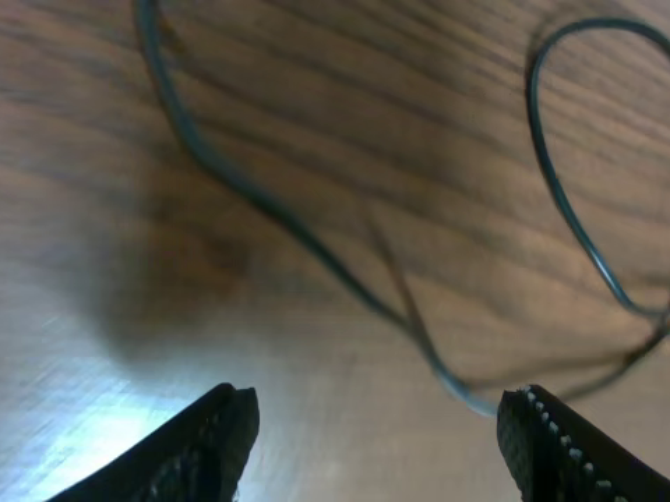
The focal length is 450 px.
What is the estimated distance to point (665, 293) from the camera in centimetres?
17.9

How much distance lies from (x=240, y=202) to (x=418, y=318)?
0.216 ft

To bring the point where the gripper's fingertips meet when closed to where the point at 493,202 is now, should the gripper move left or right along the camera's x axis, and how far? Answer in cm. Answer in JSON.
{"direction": "right", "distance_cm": 4.5}

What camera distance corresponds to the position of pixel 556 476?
0.242 ft

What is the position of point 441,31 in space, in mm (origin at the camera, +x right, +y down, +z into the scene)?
(33, -67, 136)

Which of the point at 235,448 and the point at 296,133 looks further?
the point at 296,133

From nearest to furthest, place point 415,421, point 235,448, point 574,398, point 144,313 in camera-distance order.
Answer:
point 235,448 → point 144,313 → point 415,421 → point 574,398

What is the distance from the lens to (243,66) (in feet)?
0.397

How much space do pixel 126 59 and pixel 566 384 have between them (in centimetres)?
17.9

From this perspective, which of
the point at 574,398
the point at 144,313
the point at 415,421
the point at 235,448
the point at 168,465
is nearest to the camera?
the point at 168,465

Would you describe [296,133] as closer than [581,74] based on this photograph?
Yes

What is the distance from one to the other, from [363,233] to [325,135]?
0.030 metres

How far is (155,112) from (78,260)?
0.041 m

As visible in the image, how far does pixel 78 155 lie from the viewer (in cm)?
11.3

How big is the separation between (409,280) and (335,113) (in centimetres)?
5.5

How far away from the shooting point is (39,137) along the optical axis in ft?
0.362

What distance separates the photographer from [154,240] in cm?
12.0

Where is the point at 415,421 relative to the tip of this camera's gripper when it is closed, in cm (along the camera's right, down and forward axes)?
(1.8, 2.3, 5.5)

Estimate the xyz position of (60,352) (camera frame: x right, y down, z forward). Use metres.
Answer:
(-0.067, 0.025, 0.117)

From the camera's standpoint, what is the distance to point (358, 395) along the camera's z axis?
142mm

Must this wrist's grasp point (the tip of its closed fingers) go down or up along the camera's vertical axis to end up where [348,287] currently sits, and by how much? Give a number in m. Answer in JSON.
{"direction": "up", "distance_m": 0.023}

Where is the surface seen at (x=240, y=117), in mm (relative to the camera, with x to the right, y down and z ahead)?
(-24, -35, 122)

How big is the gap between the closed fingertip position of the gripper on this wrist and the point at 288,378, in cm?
4.6

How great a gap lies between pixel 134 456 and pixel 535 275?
13.6 centimetres

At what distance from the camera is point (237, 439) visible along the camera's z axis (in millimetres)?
102

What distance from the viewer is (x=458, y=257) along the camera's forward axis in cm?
14.7

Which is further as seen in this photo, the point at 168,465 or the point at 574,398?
the point at 574,398
